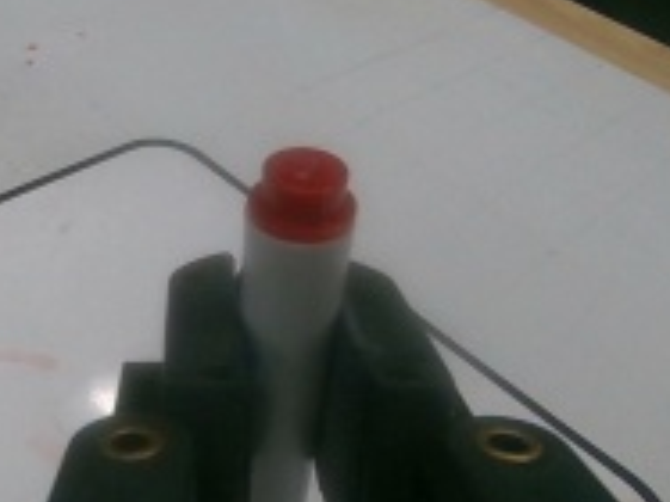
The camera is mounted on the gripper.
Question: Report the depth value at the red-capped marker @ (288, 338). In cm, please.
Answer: 9.0cm

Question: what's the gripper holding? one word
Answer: Marker

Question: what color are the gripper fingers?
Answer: The gripper fingers are black or very dark.

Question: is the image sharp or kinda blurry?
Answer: It's fairly soft and blurry, with little fine detail.

